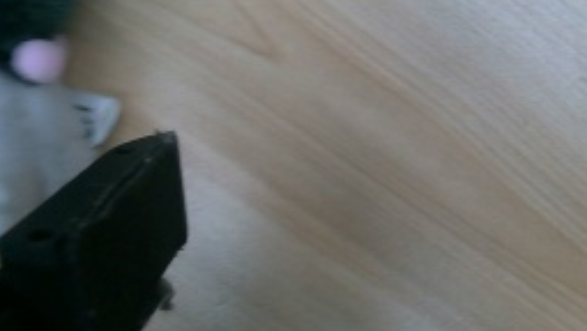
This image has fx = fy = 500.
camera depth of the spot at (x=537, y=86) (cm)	15
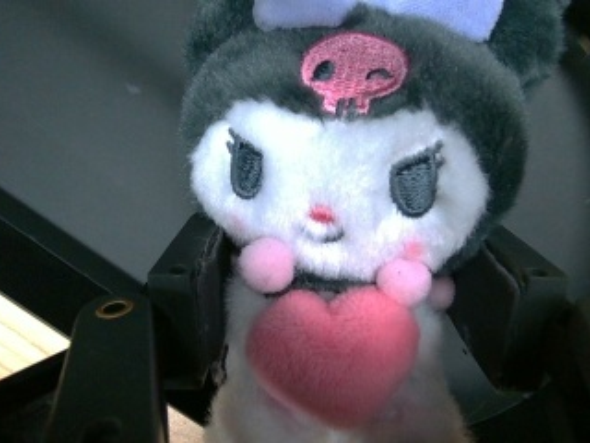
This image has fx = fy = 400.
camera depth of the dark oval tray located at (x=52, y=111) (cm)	12
